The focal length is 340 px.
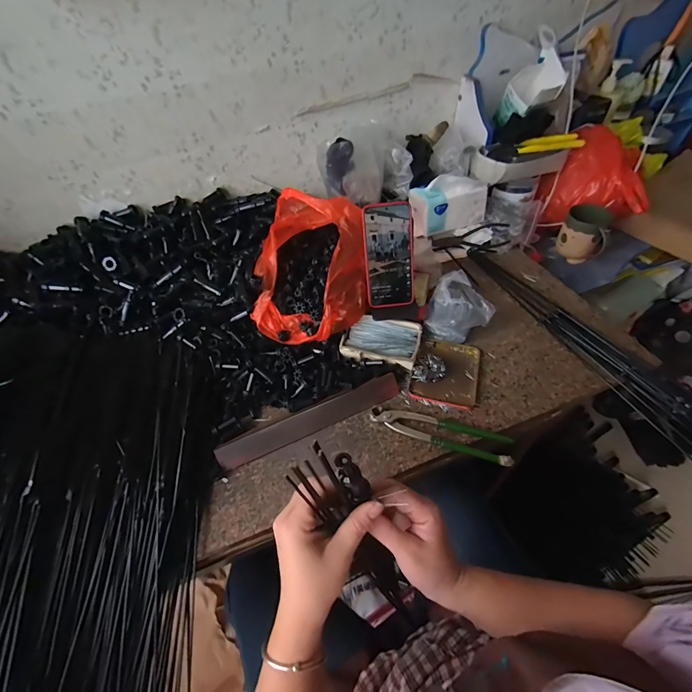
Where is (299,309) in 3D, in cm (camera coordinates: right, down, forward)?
(-7.8, -6.2, 58.0)

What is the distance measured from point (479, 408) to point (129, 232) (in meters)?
0.73

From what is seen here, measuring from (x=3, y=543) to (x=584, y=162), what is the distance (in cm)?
112.8

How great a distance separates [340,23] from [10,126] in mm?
591

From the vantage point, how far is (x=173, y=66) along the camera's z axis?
59.0 centimetres

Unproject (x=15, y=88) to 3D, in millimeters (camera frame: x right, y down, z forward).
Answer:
(-520, -405, 540)

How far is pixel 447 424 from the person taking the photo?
496mm

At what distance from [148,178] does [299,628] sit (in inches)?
31.30

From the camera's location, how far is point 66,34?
1.685 ft

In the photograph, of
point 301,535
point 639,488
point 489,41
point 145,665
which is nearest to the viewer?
point 301,535

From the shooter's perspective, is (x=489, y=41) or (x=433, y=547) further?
(x=489, y=41)

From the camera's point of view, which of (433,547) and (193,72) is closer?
(433,547)

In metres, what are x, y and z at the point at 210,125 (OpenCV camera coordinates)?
(-0.265, -0.431, 0.671)

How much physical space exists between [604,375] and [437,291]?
291mm

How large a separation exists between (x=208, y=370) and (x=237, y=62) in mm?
551

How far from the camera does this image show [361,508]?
299 millimetres

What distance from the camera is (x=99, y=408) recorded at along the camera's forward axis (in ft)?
1.59

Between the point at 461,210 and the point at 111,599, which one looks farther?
the point at 461,210

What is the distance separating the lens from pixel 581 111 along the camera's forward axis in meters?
0.77

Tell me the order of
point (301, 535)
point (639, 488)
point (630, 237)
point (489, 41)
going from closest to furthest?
point (301, 535) < point (489, 41) < point (630, 237) < point (639, 488)

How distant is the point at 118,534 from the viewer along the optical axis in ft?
1.35

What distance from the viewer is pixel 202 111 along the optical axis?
65.1 cm

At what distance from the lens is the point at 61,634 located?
1.152 ft
